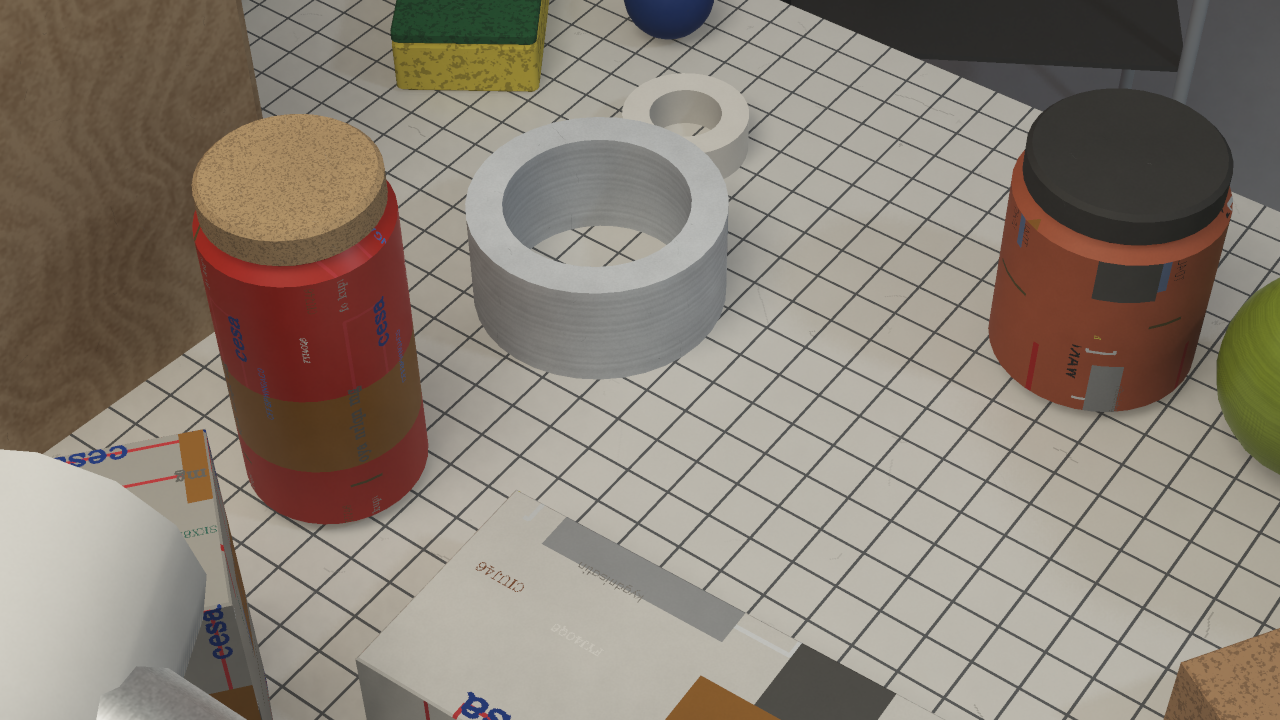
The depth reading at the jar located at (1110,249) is 0.747 m.
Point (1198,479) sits 0.786 m from the camera.
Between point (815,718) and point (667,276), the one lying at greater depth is point (667,276).
